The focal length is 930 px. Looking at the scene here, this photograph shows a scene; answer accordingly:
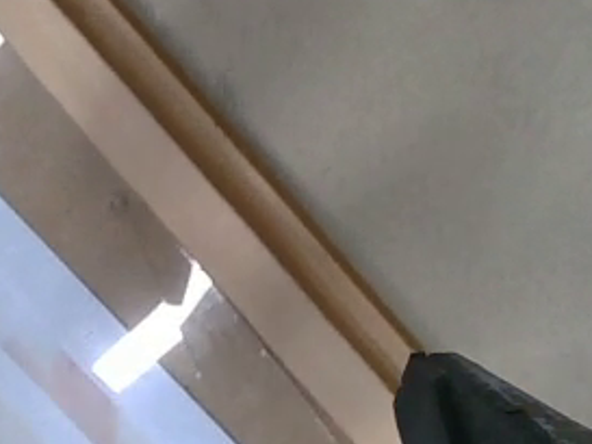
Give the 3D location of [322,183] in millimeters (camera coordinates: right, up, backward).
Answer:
(5, 9, -213)

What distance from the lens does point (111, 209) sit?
0.216m

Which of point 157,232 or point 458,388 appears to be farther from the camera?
point 157,232

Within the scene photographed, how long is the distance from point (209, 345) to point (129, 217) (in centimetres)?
3.6

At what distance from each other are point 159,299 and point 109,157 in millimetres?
36

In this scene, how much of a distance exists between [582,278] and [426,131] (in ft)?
0.154

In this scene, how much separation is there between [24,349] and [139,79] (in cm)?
7.3

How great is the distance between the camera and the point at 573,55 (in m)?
0.204

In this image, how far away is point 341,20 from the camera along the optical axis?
0.206 meters

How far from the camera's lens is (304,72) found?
8.21 inches

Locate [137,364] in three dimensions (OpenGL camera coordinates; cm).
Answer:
(-3.9, -3.5, -22.3)

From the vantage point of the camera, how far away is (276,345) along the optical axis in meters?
0.219

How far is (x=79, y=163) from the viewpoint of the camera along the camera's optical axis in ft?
0.705

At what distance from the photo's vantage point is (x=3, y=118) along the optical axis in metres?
0.214

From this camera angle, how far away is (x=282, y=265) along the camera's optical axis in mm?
216

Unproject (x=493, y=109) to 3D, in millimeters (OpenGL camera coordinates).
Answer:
(42, 24, -207)

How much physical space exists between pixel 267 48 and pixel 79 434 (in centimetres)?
10.5

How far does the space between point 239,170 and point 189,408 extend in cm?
5.9

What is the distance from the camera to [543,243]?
21.2 cm
